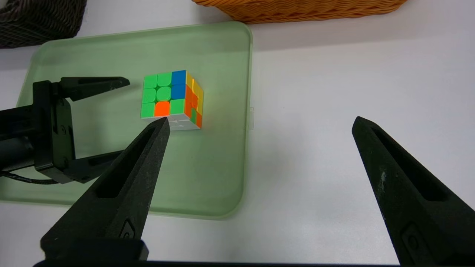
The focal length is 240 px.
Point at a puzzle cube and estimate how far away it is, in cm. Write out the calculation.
Position in the image: (172, 95)
Edges: (142, 98), (202, 101)
Apparent span = √((202 - 142)² + (101 - 98)²) = 60 px
Actual span ≈ 7.5 cm
Depth = focal length × actual span / apparent span = 240 × 7.5 / 60 = 30.0 cm
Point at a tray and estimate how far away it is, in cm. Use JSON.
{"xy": [206, 49], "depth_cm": 35.4}
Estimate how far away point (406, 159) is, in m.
0.082
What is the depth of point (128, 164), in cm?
9.2
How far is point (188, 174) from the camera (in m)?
0.307
